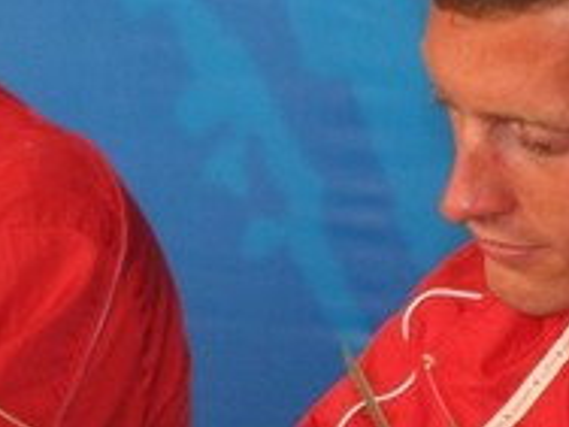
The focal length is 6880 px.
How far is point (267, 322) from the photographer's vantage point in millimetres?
6961

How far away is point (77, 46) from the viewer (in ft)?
23.1

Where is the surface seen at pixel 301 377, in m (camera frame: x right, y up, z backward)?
(0.02, -0.16, -6.95)

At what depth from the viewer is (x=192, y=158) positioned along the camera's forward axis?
6.95 m

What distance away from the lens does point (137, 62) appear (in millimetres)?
6978

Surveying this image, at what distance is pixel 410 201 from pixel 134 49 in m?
0.38

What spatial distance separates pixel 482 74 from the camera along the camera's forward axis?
468cm

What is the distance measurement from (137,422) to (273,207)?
106 centimetres

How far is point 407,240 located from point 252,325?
10.0 inches

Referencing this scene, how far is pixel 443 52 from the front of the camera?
4747 millimetres

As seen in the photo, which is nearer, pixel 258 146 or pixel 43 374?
pixel 43 374

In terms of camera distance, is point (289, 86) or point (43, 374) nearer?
point (43, 374)

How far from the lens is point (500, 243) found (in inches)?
188

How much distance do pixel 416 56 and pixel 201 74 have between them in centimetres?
27

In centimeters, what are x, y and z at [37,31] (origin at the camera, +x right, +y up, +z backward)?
(-25, 19, -710)

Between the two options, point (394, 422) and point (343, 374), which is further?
point (343, 374)

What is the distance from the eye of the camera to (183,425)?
19.6 ft

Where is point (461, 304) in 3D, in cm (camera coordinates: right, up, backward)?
(14, -7, -527)

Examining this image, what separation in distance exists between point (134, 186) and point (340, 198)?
281mm

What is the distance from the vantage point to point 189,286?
699 cm

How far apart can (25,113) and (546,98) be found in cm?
141
